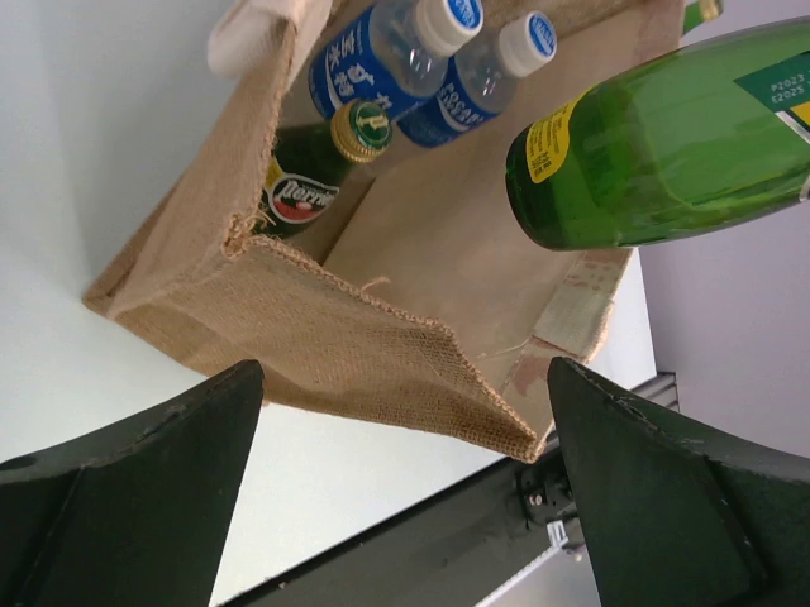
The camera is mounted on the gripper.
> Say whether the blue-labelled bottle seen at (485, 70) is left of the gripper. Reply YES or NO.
NO
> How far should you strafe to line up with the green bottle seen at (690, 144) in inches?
right 3.6
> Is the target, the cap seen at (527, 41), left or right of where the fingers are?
right
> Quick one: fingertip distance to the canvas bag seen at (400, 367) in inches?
2.5
